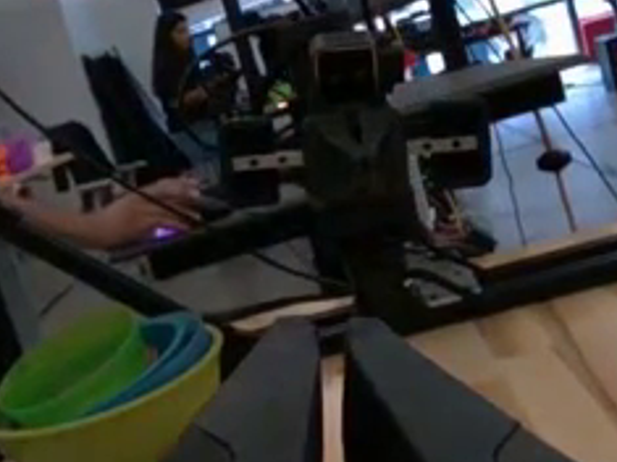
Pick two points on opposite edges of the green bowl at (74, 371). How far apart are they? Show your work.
Real size ≈ 11.7 cm
Edge pixels: (3, 413), (138, 332)
Apparent size = √((138 − 3)² + (413 − 332)²) = 157 px
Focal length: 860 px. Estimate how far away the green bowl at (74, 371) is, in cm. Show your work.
Depth = focal length × real size / apparent size = 860 × 11.7 / 157 = 64.1 cm
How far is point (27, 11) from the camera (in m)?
5.281
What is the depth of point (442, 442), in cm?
7.3
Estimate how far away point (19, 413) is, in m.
0.626
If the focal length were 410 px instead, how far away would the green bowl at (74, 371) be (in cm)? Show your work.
Depth = focal length × real size / apparent size = 410 × 11.7 / 157 = 30.6 cm
